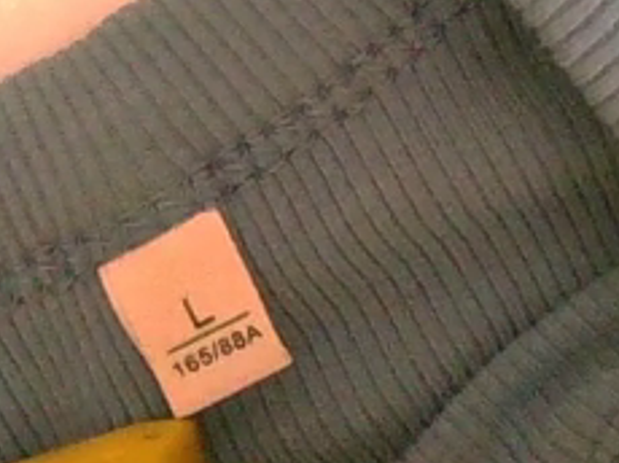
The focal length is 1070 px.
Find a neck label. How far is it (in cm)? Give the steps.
Location: (197, 310)
Opposite edges: (156, 240), (233, 394)
Size in pixels = sqrt((233 - 156)^2 + (394 - 240)^2) = 172 px
Actual size: about 1.4 cm
Depth = focal length * actual size / size in pixels = 1070 * 1.4 / 172 = 8.7 cm
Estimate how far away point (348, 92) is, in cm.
8.7
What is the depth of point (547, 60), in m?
0.09
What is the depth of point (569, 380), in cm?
8.8
